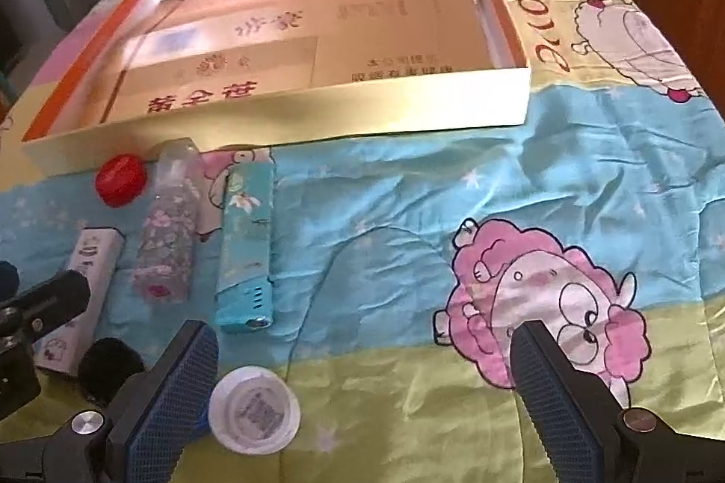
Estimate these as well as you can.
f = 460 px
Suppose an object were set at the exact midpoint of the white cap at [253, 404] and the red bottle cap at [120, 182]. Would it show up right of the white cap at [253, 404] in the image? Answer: No.
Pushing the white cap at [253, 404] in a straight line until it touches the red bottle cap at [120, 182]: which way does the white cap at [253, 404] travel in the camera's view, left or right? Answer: Left.
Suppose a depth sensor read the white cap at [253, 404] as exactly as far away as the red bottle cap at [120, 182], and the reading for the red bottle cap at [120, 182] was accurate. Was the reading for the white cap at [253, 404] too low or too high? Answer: Too high.
